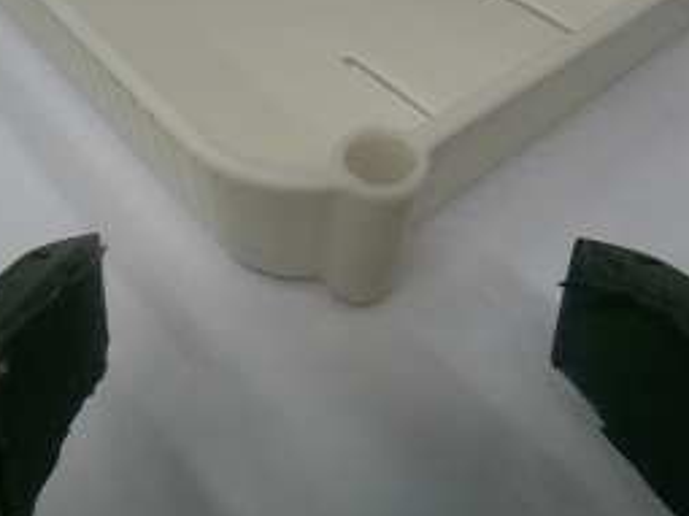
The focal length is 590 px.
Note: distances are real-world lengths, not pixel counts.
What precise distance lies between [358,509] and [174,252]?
0.222 ft

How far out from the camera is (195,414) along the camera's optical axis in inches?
4.41

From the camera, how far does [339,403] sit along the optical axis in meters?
0.12

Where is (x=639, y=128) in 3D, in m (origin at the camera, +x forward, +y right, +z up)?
(0.167, 0.078, 0.035)

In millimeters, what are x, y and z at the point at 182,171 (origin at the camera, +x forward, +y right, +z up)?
(117, -33, 18)

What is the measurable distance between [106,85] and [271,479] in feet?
0.29

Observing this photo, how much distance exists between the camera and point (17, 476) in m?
0.06

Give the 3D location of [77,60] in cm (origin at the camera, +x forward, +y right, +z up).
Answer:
(13.3, -6.4, 4.7)

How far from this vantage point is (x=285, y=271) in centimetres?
12.7

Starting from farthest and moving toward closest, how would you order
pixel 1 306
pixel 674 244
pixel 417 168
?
1. pixel 674 244
2. pixel 417 168
3. pixel 1 306

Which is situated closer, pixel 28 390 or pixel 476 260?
pixel 28 390

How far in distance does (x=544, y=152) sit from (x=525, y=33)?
0.168 feet

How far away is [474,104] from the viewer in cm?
11.1

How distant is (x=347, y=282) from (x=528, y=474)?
48mm

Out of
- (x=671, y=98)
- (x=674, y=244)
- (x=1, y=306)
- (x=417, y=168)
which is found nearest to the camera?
(x=1, y=306)

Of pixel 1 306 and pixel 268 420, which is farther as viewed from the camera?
pixel 268 420

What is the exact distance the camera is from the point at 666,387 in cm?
7.8

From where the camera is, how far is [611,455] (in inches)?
4.54

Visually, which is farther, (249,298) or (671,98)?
(671,98)

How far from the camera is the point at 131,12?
18.2 centimetres

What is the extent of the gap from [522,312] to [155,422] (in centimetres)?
8.0

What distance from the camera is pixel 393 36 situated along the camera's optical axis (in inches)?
7.20

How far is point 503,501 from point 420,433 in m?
0.02
